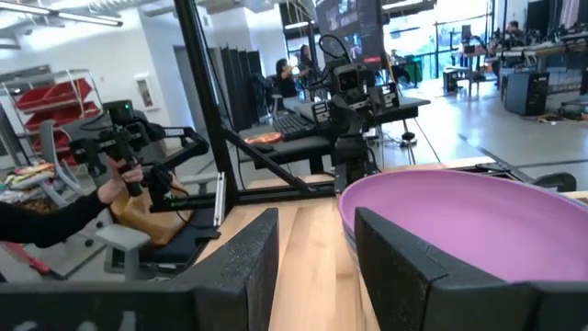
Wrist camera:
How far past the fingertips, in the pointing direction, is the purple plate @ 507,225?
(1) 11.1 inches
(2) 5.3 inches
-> (2) 5.3 inches
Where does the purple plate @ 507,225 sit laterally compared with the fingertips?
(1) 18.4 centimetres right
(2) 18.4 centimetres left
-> (1) 18.4 centimetres right
